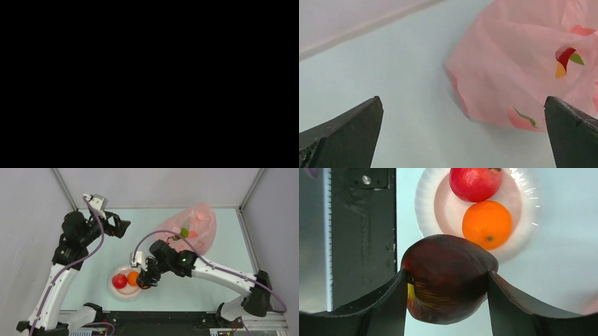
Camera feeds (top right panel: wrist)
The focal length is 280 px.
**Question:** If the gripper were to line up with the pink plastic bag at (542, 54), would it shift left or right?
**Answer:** right

